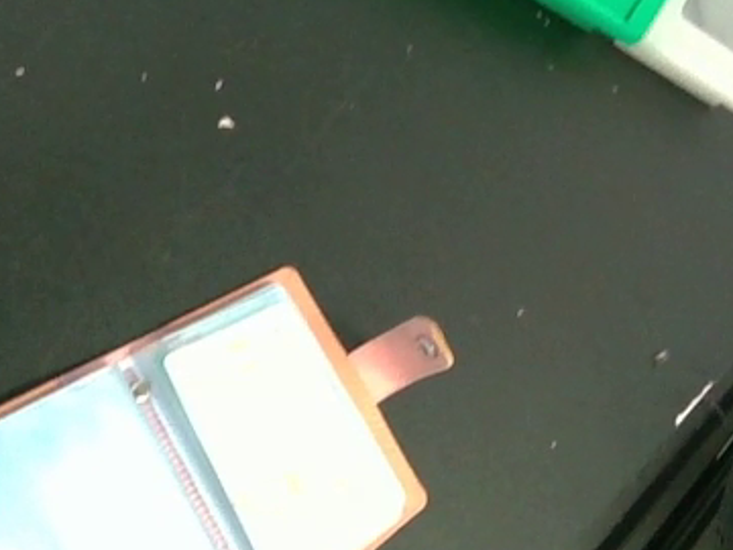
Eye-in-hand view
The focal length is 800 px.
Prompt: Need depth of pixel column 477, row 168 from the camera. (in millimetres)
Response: Approximately 393 mm.

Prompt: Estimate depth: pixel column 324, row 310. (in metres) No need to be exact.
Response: Depth: 0.31 m.

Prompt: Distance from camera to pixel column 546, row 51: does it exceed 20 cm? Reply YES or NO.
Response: YES.

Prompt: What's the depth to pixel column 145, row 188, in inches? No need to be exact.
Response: 11 in, roughly.

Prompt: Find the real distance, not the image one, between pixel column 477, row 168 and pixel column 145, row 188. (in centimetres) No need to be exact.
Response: My estimate is 17 cm.

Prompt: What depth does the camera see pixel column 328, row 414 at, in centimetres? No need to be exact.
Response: About 29 cm.

